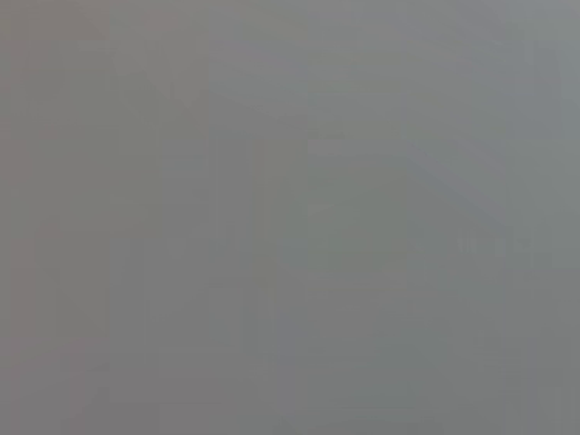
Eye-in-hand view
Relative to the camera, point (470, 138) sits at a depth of 38.2 centimetres.
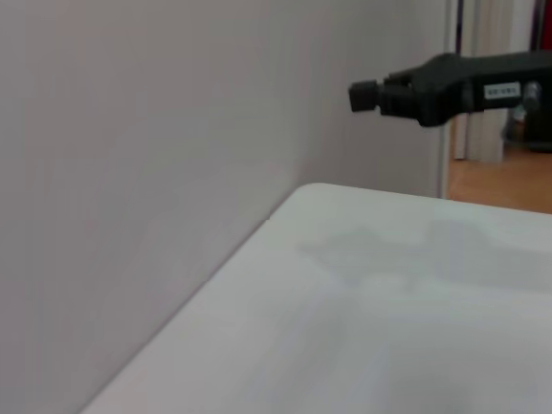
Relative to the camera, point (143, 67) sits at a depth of 46.0 centimetres.
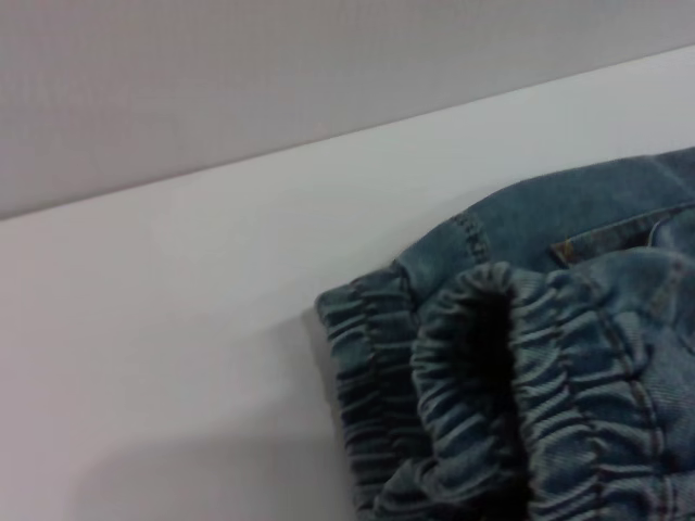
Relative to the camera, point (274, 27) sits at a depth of 34.2 centimetres.
